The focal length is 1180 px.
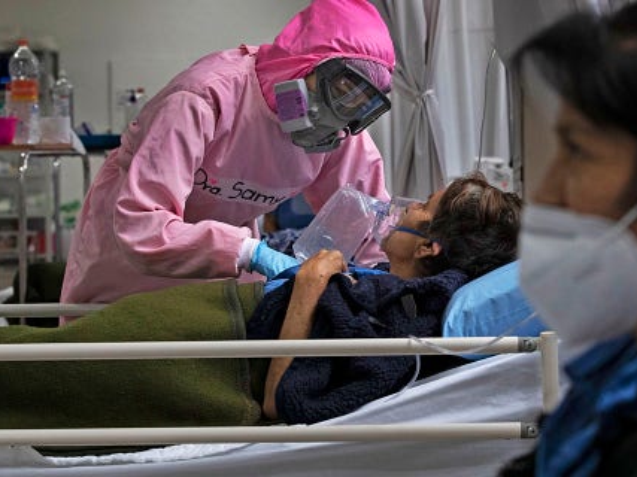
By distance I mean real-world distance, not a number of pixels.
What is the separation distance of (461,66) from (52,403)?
255 cm

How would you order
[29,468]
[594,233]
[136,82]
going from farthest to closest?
[136,82]
[29,468]
[594,233]

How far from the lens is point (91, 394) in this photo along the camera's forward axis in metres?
2.22

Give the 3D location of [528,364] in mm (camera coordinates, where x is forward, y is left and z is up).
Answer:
(2142, -382, -229)

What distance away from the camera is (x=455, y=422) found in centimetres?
212

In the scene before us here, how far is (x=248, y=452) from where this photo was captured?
210cm

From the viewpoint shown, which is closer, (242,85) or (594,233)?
(594,233)

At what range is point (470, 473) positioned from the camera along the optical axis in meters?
2.12

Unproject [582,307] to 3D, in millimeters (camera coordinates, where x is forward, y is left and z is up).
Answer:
(912, -204, -54)

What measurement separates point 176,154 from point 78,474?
2.58 feet

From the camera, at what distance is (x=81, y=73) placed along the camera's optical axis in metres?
10.3

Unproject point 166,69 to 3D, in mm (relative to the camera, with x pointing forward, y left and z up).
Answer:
(10290, 1327, 1476)

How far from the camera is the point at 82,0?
10.4 metres

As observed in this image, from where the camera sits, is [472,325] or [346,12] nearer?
[472,325]

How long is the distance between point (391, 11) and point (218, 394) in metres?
2.04

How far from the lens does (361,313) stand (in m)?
2.31

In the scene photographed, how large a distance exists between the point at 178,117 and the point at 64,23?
8213 millimetres

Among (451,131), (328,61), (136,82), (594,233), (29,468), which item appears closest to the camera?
(594,233)

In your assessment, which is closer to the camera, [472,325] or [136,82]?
[472,325]

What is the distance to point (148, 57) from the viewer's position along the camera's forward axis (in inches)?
405

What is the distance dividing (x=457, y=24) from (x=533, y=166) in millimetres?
3121

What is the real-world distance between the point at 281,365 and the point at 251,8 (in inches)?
329

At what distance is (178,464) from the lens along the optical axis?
2.08m
